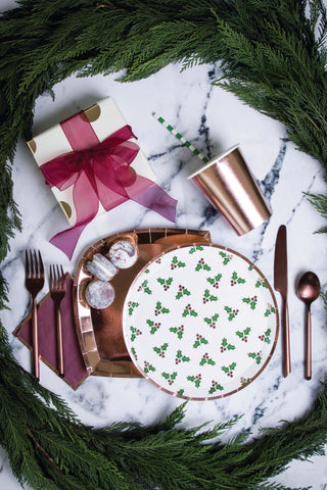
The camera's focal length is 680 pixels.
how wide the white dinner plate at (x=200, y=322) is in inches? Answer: Approximately 9.2 inches
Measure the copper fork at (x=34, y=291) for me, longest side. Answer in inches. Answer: Approximately 7.6 inches
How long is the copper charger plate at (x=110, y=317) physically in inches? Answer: Approximately 9.4 inches
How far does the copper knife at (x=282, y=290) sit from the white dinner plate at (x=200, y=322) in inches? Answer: Approximately 5.4 inches
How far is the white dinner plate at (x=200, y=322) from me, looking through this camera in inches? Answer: Approximately 40.6 inches
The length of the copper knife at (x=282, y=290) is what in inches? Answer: Approximately 9.0 inches
